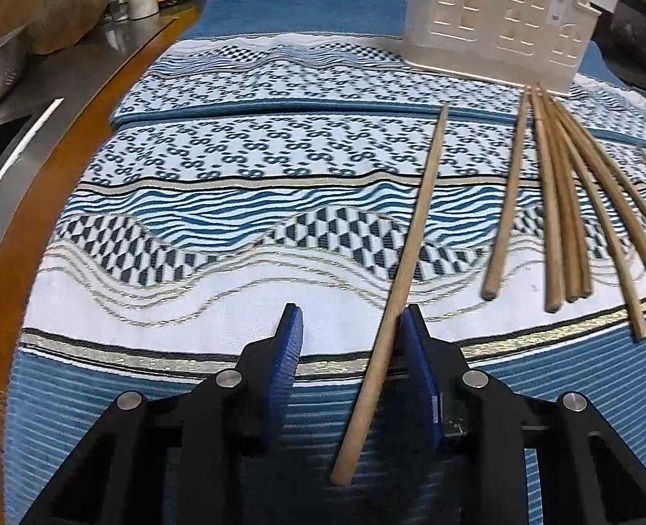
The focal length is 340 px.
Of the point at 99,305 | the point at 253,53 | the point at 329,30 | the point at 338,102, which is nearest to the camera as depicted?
the point at 99,305

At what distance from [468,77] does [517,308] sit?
231 millimetres

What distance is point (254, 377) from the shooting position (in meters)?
0.083

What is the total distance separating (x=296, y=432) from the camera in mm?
109

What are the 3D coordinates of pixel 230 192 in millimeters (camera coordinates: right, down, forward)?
(-49, -36, 172)

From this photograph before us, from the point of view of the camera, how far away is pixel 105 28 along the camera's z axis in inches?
17.96

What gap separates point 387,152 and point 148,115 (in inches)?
6.83

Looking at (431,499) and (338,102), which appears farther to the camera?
(338,102)

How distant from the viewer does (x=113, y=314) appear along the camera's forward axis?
5.11 inches

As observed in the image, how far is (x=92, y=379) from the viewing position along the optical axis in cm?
11.3

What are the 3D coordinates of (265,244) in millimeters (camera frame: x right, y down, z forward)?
(-26, -8, 153)

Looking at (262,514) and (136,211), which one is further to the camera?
(136,211)

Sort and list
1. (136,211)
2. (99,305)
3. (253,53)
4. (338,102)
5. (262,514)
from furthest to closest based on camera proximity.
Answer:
(253,53) > (338,102) > (136,211) > (99,305) > (262,514)

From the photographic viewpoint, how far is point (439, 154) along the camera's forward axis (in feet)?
0.628

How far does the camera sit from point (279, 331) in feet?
0.346

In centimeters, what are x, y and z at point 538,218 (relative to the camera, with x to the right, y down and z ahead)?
(12.2, -2.3, 16.6)

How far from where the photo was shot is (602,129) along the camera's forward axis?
0.742ft

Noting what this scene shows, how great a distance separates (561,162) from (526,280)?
0.357 feet

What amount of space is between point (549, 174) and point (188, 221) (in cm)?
21.4

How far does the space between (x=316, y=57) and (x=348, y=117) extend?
0.099 m

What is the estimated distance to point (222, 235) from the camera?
0.509 ft

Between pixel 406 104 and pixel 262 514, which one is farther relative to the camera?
pixel 406 104

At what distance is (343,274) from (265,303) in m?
0.035
